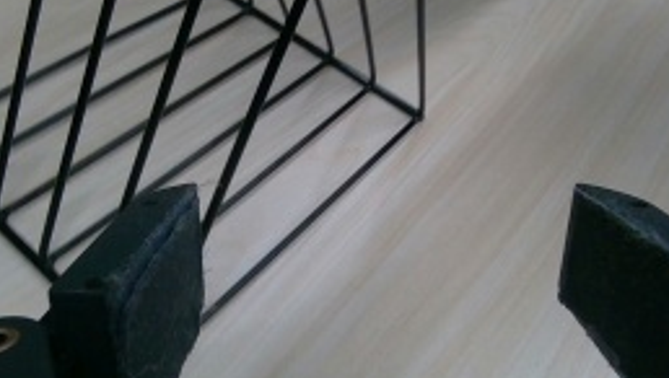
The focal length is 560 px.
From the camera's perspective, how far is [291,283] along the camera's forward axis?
243 millimetres

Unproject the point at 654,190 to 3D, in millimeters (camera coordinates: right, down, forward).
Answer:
(178, 1, 312)

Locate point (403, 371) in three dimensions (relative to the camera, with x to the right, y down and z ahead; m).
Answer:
(0.028, 0.074, 0.227)

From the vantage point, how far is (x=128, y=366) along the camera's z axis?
0.07 metres

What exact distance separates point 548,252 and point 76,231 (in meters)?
0.22

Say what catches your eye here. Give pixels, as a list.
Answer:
- rack (175, 58)

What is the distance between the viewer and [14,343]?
0.211 ft

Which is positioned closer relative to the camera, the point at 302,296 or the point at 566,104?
the point at 302,296

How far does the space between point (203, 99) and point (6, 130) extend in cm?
10.6

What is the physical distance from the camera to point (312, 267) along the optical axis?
249mm

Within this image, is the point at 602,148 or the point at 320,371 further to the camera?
the point at 602,148

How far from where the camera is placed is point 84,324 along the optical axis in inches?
2.60

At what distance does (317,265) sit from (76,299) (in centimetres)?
18.8

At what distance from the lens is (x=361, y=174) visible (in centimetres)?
28.4

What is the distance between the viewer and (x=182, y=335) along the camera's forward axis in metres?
0.09

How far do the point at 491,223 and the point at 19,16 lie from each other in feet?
0.93

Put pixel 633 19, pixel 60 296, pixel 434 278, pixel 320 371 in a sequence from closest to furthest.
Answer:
1. pixel 60 296
2. pixel 320 371
3. pixel 434 278
4. pixel 633 19

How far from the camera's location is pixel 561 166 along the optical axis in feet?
1.02
